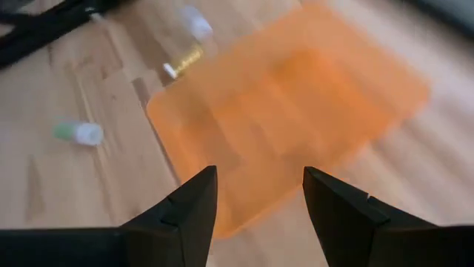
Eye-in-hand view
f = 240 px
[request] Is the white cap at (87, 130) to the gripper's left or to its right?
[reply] Left for the white cap at (87, 130).
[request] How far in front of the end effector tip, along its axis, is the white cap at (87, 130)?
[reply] Looks like 227 millimetres.
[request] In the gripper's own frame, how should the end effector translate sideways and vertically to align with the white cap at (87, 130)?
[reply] The gripper should go 233 millimetres left and 60 millimetres down.
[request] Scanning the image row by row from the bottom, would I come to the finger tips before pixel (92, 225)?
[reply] No.
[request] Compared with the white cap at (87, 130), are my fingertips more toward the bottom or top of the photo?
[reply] The fingertips are nearer the bottom of the photo than the white cap at (87, 130).
